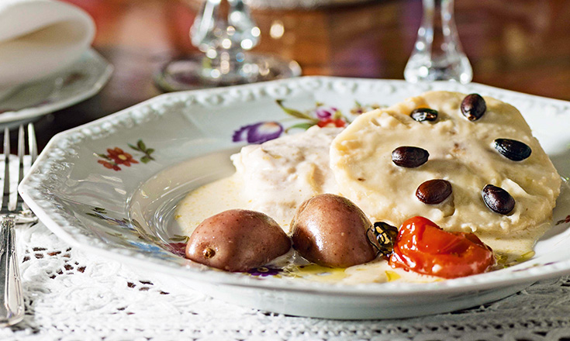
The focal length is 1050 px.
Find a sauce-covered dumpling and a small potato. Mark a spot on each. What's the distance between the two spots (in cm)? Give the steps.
Sauce-covered dumpling: pixel (451, 161), depth ~ 42.1 cm
Small potato: pixel (237, 240), depth ~ 37.3 cm
Gap in the image plane ~ 8.9 cm
Depth gap = 42.1 - 37.3 = 4.8 cm
Straight-line distance = sqrt(gap in the image plane**2 + depth gap**2) = sqrt(8.9**2 + 4.8**2) = 10.1 cm
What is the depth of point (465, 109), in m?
0.440
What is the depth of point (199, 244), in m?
0.374
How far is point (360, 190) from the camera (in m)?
0.409
